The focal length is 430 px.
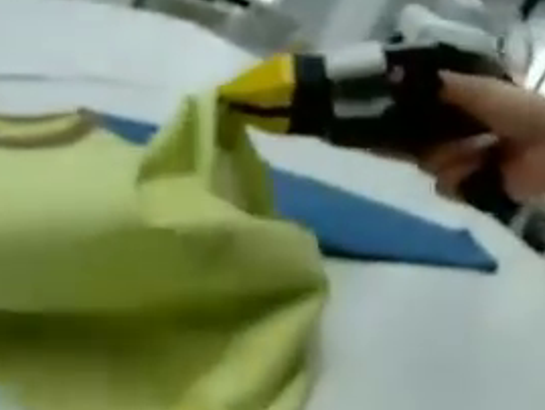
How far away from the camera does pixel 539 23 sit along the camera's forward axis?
11.797 ft

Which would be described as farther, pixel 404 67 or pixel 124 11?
pixel 124 11

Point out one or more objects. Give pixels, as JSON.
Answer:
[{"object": "garment", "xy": [80, 281]}]

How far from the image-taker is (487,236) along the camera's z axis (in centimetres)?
55.4

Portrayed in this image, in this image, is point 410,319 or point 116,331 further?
point 410,319

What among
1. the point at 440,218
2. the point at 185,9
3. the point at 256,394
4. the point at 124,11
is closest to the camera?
the point at 256,394

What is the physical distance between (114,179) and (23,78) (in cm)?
21.2

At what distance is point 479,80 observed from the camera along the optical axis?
22.3 cm

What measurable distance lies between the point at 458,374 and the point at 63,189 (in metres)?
0.266

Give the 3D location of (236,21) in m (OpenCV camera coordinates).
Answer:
(-0.242, -1.131, 2.481)

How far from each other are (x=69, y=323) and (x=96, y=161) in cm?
14.3

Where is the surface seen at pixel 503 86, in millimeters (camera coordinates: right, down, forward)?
(131, -74, 220)

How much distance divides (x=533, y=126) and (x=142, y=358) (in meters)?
0.234

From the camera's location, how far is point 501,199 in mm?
237

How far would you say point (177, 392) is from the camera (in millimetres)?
150

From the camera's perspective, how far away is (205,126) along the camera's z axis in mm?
239

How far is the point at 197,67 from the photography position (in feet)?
2.167

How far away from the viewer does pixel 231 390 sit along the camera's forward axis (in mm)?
152
